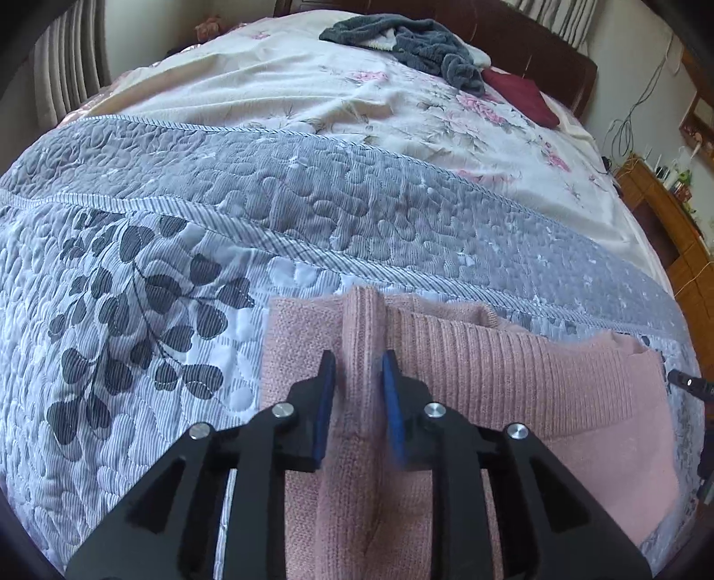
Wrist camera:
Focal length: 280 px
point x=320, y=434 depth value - 0.075 meters
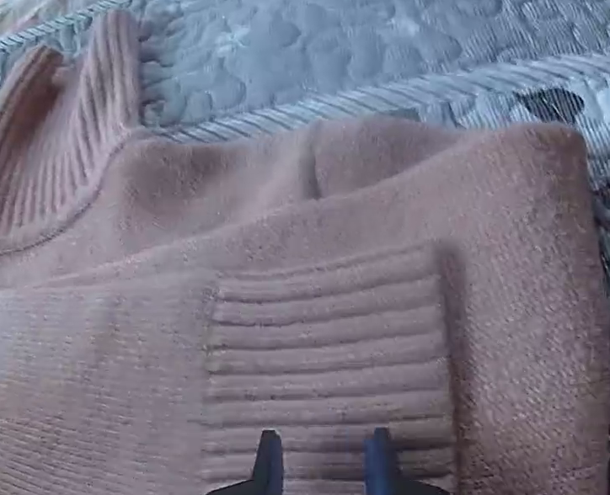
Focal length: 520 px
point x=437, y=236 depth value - 0.147 meters
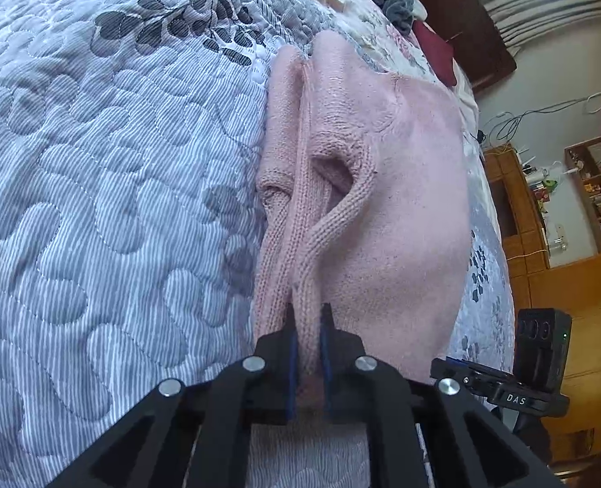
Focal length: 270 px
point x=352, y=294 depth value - 0.132 meters
